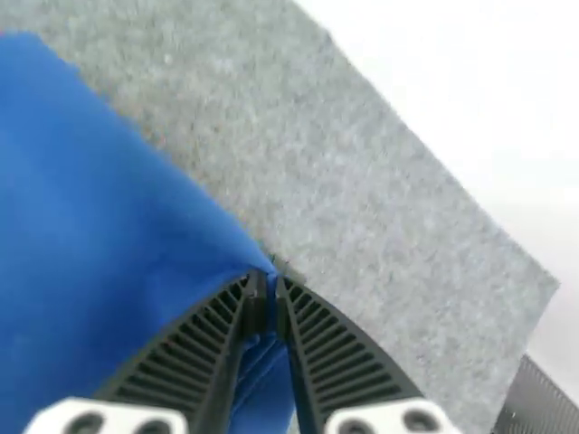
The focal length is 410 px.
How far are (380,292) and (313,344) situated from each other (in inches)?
6.80

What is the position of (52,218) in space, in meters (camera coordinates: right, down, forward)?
(-0.096, 0.000, 0.160)

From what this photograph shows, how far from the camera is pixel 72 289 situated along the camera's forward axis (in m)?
0.16

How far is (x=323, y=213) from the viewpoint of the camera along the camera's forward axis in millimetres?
272

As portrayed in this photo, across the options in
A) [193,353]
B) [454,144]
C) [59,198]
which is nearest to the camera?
[193,353]

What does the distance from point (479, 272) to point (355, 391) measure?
0.842 feet

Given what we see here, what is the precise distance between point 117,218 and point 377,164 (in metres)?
0.20

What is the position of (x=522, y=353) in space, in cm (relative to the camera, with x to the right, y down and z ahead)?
(16.2, 9.8, 29.5)

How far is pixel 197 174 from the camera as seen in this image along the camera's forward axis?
0.24m

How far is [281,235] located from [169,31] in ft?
0.54

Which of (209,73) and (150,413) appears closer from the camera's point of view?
(150,413)

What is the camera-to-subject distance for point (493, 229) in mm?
341

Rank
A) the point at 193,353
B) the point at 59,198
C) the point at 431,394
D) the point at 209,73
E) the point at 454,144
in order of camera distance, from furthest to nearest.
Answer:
the point at 454,144, the point at 209,73, the point at 431,394, the point at 59,198, the point at 193,353

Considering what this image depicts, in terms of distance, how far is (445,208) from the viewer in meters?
0.33

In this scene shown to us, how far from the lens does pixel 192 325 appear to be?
0.10 m

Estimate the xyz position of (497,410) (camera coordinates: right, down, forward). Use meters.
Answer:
(0.129, 0.125, 0.265)

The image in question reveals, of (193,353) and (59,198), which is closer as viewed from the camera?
(193,353)

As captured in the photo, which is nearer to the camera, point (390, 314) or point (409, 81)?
point (390, 314)

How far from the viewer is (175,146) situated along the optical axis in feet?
0.81

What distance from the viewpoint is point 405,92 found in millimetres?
371

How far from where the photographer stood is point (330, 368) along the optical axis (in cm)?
9.2

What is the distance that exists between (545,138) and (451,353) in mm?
213

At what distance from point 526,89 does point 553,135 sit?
46 millimetres
